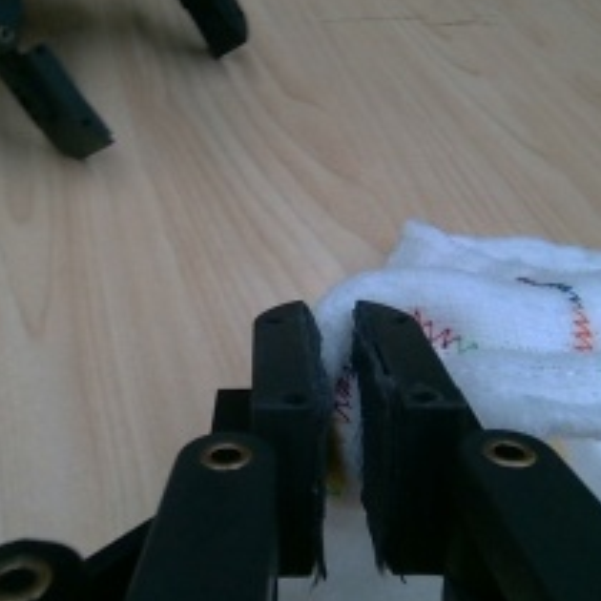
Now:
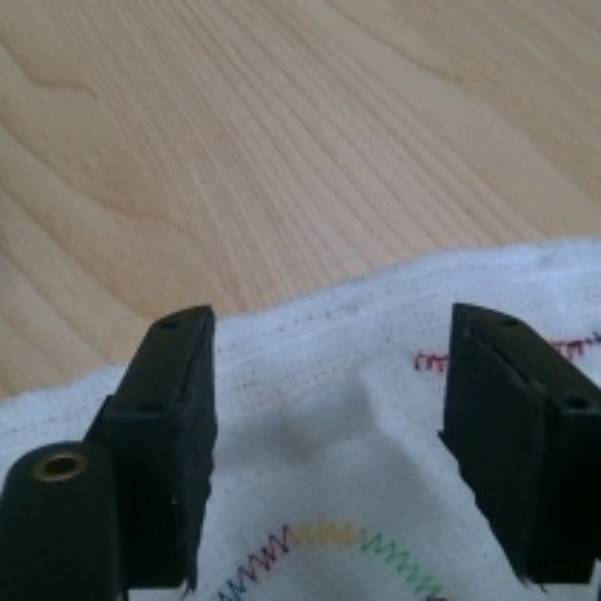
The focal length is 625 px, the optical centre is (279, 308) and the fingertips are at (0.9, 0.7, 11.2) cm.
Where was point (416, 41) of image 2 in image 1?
[523, 131]
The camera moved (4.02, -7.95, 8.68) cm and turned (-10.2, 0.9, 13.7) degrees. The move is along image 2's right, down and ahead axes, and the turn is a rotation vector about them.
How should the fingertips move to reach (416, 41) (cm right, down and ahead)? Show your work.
Match in image 1: (523, 131)
Lens distortion: small
Corrected for the turn = (523, 131) rotated by (10.2, -0.9, -13.7) degrees = (464, -52)
Parallax in y = -52 − 41 = -93 px
Pixels from centre = -52 − 308 = -360 px
Depth = (focal length × move down − pixels from centre × move ahead) ÷ parallax = (625 × (-7.95) − (-360) × 8.68) ÷ (-93) = (-4968.75 − (-3124.8)) ÷ (-93) = -1843.95 ÷ (-93) = 19.8 cm
Right of the camera = (x − centre x) × depth ÷ focal length = (416 − 279) × 19.8 ÷ 625 = 4.3 cm
Down from the camera = (y − centre y) × depth ÷ focal length = (41 − 308) × 19.8 ÷ 625 = -8.5 cm
Offset = (right, down, depth) − fingertips = (4.3, -8.5, 19.8) − (0.9, 0.7, 11.2) = (3.4, -9.2, 8.6) cm
Between the fingers? no
